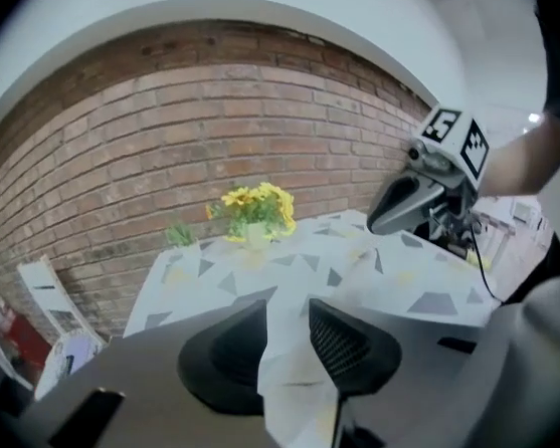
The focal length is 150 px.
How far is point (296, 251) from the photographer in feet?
1.31

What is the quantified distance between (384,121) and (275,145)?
60.2 cm

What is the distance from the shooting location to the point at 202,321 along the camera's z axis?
0.07 meters

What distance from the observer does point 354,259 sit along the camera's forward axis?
344 mm

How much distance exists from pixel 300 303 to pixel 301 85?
2.074 feet

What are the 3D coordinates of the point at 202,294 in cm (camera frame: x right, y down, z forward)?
(-15.8, 14.3, 27.3)

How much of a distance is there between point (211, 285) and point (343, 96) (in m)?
0.77

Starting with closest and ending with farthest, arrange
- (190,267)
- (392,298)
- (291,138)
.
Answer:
(392,298), (190,267), (291,138)

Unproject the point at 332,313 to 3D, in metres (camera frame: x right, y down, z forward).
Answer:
(0.031, 0.055, 0.081)

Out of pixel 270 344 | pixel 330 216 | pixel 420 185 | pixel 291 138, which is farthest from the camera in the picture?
pixel 330 216

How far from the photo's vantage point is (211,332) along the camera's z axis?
63mm

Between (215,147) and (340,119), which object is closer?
(215,147)

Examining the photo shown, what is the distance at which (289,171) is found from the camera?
50.4 centimetres

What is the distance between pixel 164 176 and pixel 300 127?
0.45 m

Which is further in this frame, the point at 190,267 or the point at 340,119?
the point at 340,119

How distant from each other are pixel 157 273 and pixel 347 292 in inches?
17.97

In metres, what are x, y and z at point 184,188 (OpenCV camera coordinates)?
(-0.283, -0.106, 0.406)

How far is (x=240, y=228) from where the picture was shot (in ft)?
1.20

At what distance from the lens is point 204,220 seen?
0.46 m

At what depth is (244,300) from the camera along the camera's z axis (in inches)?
10.24

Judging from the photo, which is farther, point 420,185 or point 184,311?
point 184,311

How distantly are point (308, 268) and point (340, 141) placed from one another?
19.99 inches

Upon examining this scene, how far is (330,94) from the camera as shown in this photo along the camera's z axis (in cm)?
44.7
